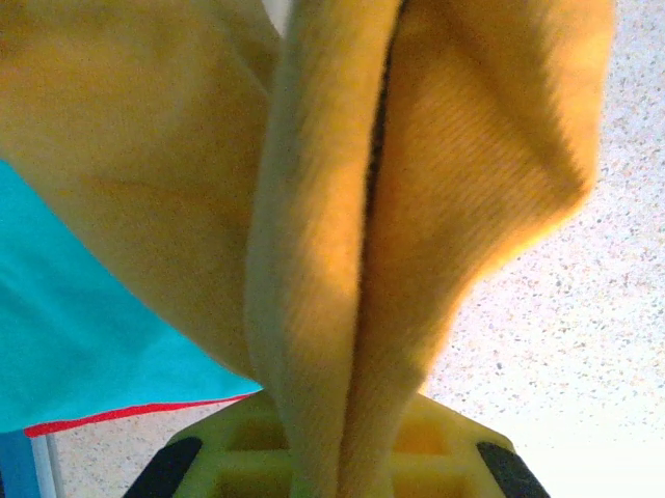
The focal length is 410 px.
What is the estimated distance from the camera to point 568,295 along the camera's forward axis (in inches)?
13.24

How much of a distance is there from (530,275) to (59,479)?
446 millimetres

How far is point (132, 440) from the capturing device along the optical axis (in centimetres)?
35.2

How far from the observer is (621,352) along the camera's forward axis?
1.091ft

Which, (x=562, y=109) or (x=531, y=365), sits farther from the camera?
(x=531, y=365)

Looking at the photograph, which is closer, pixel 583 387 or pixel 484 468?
pixel 484 468

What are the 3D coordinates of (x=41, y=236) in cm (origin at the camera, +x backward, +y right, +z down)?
(-27.3, -19.9, -0.8)

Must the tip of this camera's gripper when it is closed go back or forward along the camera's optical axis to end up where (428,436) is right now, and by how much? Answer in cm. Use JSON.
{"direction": "back", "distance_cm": 2.6}

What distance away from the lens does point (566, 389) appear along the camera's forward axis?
0.33m

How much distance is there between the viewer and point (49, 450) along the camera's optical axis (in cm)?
35.5

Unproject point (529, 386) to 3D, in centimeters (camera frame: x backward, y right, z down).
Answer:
(-33.5, 16.5, 11.6)

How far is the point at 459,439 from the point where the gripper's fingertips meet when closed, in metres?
0.04

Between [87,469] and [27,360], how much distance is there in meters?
0.14

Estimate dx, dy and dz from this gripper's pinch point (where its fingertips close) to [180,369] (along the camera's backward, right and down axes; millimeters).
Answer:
(-175, -103, 47)

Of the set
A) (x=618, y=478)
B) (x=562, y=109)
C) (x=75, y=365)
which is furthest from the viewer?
(x=618, y=478)

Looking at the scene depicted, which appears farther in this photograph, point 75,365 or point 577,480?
point 577,480

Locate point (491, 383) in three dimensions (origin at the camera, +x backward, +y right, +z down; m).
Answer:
(-0.337, 0.134, 0.113)

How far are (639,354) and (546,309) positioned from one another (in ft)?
0.28

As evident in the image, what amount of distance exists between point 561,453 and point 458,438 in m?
0.35

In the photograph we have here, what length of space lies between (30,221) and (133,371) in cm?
12.5

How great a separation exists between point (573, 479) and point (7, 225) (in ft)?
1.55

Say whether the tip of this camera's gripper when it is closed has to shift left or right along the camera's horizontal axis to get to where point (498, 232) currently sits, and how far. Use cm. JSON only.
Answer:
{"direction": "right", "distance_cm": 2.1}

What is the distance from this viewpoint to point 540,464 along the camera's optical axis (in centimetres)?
33.3

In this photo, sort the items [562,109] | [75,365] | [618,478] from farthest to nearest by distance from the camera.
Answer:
1. [618,478]
2. [75,365]
3. [562,109]

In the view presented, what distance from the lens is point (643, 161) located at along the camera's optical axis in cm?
33.7

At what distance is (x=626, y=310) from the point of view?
33.3 centimetres

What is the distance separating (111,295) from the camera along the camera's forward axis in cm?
27.1
